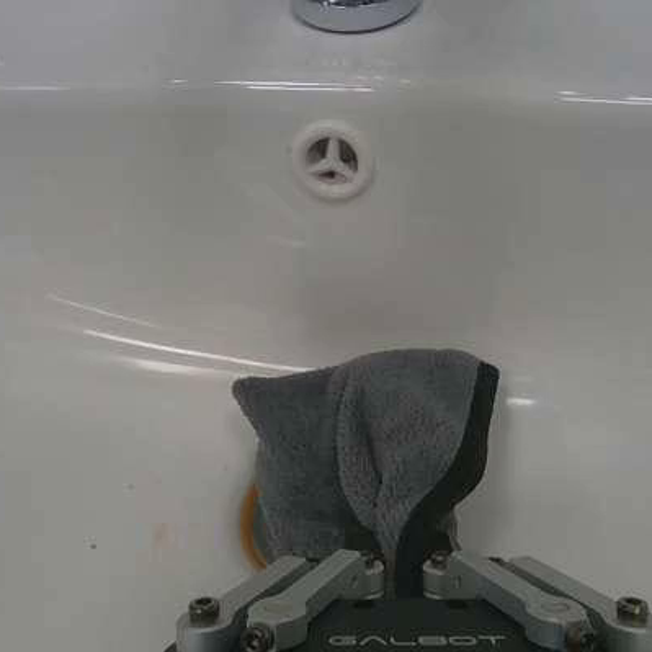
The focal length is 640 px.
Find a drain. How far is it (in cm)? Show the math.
Position in the image: (332, 162)
Edge pixels: (313, 125), (349, 197)
Span in pixels = sqrt((349 - 313)^2 + (197 - 125)^2) = 80 px
Physical span ≈ 2.7 cm
Depth = focal length * physical span / span in pixels = 640 * 2.7 / 80 = 21.6 cm
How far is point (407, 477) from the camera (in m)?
0.179
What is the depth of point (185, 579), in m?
0.242
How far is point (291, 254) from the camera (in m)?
0.246
